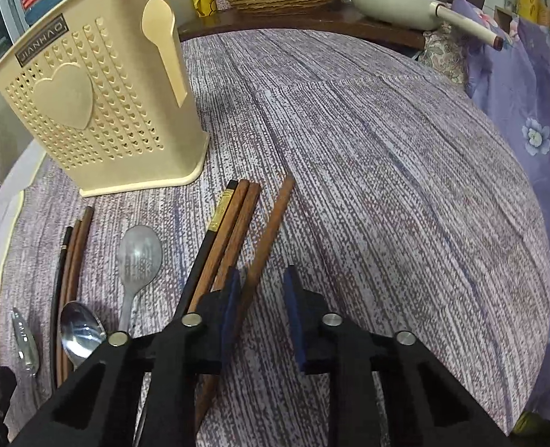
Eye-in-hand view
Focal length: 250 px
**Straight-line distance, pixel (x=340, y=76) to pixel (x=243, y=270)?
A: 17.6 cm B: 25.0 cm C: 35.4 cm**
B: 25.0 cm

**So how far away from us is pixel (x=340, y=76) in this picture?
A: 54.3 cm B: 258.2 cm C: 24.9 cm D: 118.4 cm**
C: 24.9 cm

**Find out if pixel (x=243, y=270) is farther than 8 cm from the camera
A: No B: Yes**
B: Yes

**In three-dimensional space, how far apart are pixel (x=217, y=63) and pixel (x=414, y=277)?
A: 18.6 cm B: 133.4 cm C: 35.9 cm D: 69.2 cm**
C: 35.9 cm

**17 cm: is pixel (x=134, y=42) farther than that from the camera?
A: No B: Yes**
A: No

